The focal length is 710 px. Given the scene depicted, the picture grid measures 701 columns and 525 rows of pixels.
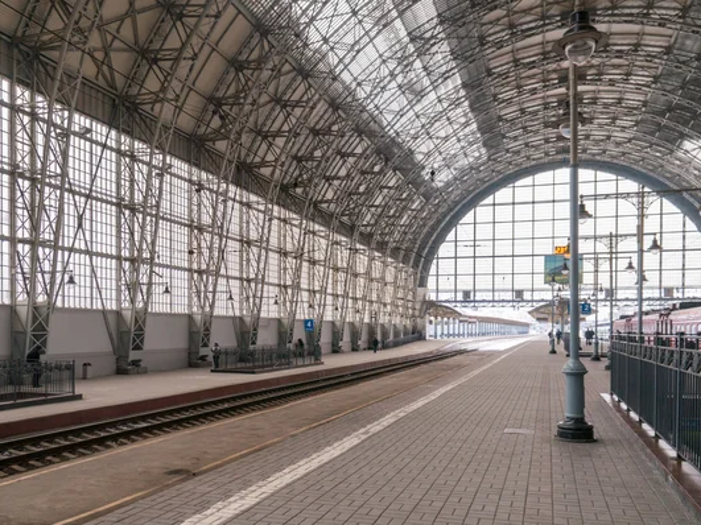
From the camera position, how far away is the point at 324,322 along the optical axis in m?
61.7

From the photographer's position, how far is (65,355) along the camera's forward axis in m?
30.1

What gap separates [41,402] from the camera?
20.5 metres

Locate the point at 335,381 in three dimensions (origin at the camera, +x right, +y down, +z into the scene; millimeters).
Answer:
(-657, 5372, 31993)

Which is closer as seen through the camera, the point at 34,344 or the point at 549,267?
the point at 34,344

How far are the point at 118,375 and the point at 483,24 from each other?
2973 cm

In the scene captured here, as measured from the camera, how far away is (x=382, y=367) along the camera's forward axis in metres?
43.8

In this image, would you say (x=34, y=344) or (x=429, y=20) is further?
(x=429, y=20)

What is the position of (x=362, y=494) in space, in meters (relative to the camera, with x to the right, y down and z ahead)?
(0.16, 3.11, 9.56)

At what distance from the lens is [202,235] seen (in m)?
41.4

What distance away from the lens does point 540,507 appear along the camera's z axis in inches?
353

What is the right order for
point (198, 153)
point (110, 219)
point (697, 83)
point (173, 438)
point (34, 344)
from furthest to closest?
point (697, 83) → point (198, 153) → point (110, 219) → point (34, 344) → point (173, 438)

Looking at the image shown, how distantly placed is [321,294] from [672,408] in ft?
152

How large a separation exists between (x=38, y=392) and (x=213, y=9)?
20871 millimetres

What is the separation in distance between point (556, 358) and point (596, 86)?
2576 cm

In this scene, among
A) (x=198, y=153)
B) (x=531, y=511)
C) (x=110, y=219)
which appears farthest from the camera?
(x=198, y=153)

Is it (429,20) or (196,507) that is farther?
(429,20)

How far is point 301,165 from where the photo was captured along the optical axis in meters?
50.3

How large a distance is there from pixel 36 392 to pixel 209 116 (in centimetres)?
2381

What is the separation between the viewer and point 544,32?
155 ft

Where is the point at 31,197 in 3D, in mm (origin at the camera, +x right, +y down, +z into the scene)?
(-12556, -2568, 27706)

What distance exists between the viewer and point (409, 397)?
23.3 metres

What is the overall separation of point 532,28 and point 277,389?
1145 inches
